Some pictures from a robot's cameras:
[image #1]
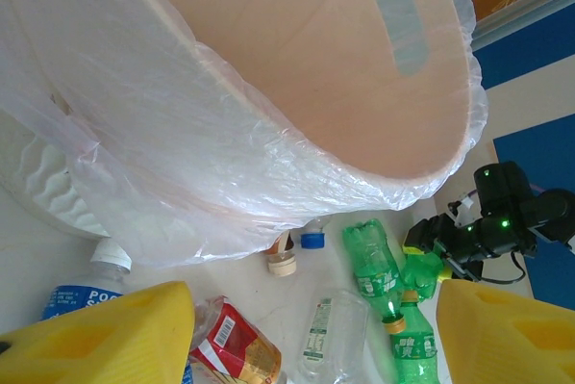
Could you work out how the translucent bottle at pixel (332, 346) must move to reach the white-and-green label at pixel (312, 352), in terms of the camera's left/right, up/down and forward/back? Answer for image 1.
left: 0.022 m, down: 0.009 m and forward: 0.005 m
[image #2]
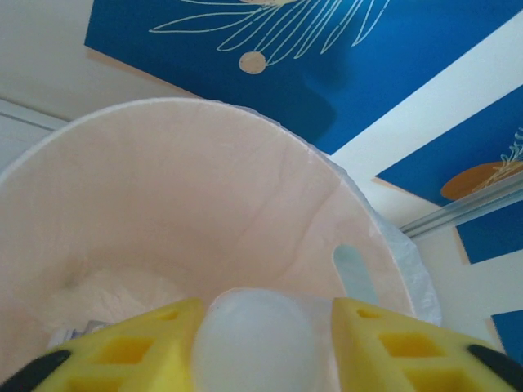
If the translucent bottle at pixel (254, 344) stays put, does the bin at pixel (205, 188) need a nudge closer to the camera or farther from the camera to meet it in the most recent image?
closer
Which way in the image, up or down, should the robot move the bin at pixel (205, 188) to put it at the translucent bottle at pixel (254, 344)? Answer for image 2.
down
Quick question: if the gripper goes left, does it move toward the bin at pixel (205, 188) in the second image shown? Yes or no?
yes
